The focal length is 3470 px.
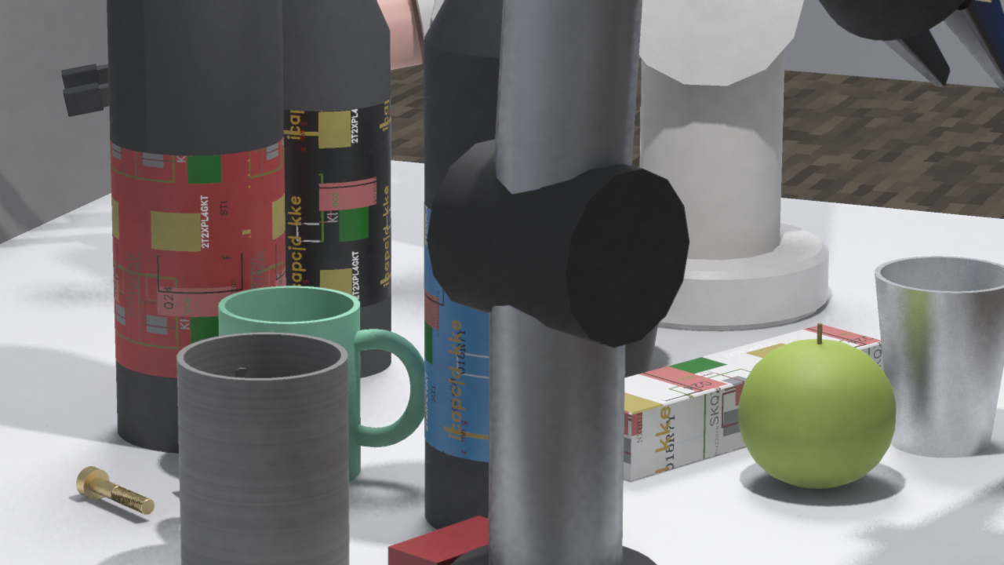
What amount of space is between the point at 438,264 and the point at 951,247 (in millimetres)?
779

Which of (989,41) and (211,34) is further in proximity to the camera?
(211,34)

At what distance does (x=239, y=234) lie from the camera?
1.74 m

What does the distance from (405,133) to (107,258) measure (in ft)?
12.29

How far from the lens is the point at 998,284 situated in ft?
5.83

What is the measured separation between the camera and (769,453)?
1.69 m

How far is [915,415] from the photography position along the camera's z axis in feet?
5.75

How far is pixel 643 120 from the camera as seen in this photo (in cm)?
201.3

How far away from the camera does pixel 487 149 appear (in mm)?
1456

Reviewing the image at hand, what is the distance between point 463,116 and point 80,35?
0.71 metres

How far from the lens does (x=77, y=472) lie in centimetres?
172.8

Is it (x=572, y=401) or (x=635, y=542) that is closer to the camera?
(x=572, y=401)

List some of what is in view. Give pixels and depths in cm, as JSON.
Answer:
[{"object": "cup", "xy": [942, 351], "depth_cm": 173.6}]

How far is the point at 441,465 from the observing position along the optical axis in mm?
1635

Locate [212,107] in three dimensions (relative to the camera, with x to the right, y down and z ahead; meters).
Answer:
(-0.143, -0.087, 1.713)

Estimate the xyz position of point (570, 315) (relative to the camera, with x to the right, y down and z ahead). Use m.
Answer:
(0.028, 0.013, 1.408)

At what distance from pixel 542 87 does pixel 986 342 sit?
41.4 centimetres

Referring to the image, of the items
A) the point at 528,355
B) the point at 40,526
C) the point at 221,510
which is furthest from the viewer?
the point at 40,526
